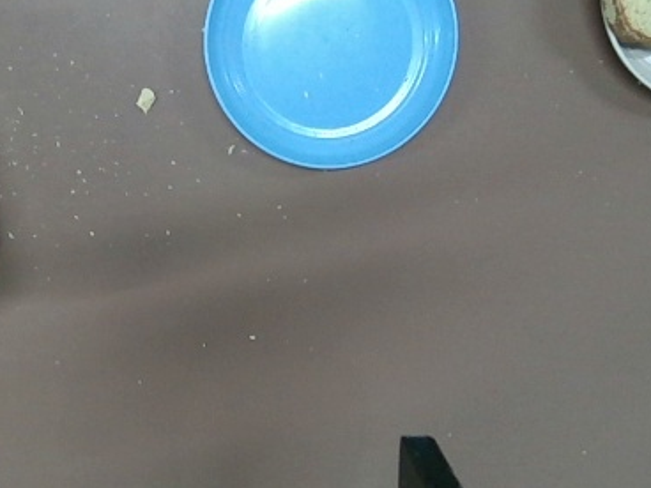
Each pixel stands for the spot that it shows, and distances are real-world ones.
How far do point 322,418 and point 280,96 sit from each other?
0.965 ft

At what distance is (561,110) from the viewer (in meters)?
0.59

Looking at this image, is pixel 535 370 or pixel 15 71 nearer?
pixel 15 71

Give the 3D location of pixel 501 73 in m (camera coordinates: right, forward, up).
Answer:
(0.144, 0.576, 0.142)

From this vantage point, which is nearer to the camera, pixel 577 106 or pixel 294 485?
pixel 577 106

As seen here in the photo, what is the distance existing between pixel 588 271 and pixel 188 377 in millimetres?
365

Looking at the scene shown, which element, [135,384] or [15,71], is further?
[135,384]

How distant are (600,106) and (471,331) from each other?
221 mm

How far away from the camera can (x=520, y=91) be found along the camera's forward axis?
0.58m

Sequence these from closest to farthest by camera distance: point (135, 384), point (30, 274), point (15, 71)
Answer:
point (15, 71), point (30, 274), point (135, 384)

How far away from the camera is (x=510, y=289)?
0.63 m

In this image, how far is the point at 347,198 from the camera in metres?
0.59

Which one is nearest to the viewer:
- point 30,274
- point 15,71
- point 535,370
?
point 15,71

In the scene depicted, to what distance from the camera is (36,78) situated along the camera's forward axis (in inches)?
20.88

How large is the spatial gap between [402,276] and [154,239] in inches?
8.55

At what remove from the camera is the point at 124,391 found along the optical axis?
0.61m

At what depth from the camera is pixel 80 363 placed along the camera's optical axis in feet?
1.97

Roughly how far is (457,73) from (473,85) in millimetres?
17

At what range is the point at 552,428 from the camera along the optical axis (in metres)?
0.67

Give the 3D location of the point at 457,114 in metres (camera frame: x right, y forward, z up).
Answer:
(0.108, 0.581, 0.109)

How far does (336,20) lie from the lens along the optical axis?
0.54 meters

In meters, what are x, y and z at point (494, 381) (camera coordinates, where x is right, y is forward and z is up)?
(0.150, 0.650, -0.122)

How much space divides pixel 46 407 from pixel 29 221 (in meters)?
0.17
